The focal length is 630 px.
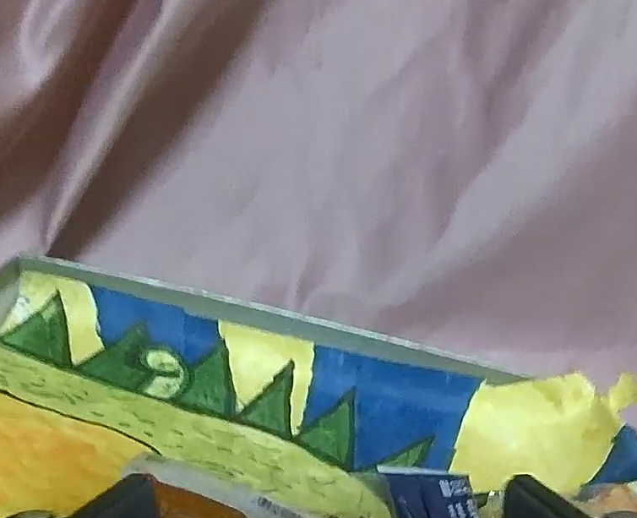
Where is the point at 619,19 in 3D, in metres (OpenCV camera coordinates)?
(0.185, -0.154, 0.343)

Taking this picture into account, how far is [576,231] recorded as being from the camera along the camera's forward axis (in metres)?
0.413

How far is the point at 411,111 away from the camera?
1.316 feet

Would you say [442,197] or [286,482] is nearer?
[286,482]

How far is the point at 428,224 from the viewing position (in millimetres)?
414

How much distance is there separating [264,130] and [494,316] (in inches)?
8.28

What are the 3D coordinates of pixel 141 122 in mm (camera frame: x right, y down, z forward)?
(-113, -89, 390)

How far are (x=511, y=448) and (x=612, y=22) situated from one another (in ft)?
0.875

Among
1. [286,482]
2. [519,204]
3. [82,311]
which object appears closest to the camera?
[286,482]

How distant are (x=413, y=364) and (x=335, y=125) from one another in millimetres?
167

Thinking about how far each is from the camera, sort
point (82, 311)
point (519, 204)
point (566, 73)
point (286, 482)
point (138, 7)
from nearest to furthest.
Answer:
point (286, 482) < point (138, 7) < point (82, 311) < point (566, 73) < point (519, 204)

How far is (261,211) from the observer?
0.425 m

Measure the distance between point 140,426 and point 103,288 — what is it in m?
0.089

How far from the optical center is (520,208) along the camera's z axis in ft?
1.310

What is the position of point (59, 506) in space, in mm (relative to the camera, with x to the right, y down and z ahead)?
(-102, 94, 217)

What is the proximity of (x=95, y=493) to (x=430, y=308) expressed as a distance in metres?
0.274

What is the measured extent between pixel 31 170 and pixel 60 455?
0.549ft

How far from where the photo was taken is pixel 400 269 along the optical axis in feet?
1.398

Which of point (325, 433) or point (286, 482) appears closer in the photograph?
point (286, 482)

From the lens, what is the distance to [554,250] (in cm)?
42.1

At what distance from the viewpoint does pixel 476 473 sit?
11.94 inches

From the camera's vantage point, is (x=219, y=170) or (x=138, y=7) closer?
(x=138, y=7)

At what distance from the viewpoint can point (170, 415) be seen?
0.944 feet
